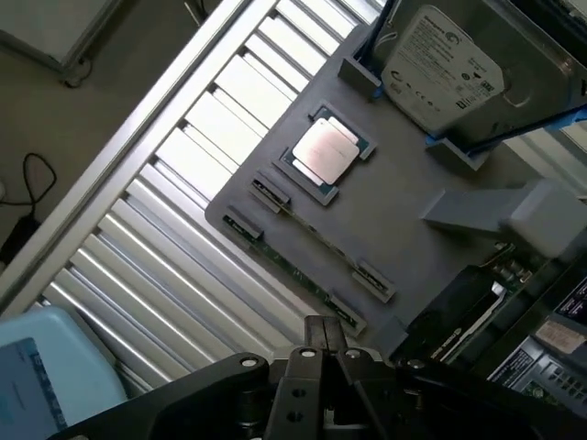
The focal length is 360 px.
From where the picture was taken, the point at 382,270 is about 30.3 centimeters away.
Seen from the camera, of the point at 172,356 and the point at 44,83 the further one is the point at 44,83.
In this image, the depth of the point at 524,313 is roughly 29.6 centimeters.
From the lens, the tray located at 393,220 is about 30.0 centimeters away.
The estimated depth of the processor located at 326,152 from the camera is 28.4 centimeters.
